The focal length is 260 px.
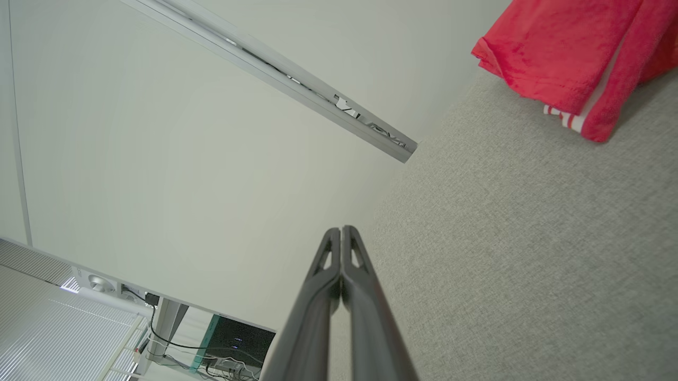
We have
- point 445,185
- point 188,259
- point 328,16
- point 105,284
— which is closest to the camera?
point 445,185

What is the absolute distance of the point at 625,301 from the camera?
125 millimetres

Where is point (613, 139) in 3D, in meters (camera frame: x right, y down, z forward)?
(0.179, -0.046, 0.160)

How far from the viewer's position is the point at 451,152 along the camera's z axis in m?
0.320

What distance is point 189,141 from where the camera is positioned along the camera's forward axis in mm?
743

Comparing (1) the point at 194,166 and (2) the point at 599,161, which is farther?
(1) the point at 194,166

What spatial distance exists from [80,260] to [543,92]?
1485mm

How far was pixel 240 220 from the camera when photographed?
89.2cm

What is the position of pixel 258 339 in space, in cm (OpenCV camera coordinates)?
(-52.4, 85.9, 171.4)

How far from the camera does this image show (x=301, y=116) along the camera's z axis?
695mm

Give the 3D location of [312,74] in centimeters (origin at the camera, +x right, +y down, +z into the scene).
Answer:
(-6.2, -33.6, 64.4)

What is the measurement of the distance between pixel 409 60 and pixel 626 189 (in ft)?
1.911

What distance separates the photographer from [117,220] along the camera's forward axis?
0.911m

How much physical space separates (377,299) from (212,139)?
2.610 feet

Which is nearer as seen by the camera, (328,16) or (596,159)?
(596,159)

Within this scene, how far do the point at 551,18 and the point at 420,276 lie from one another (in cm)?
23.2

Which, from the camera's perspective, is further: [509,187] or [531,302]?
[509,187]

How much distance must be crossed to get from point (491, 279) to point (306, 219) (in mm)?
715

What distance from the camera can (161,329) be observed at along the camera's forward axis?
48.32 inches

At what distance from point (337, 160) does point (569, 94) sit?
24.37 inches

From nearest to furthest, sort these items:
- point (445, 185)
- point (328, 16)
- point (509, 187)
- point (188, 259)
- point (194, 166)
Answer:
point (509, 187) → point (445, 185) → point (328, 16) → point (194, 166) → point (188, 259)

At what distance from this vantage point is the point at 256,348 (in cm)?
167.5

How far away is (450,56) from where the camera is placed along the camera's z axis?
0.603 m
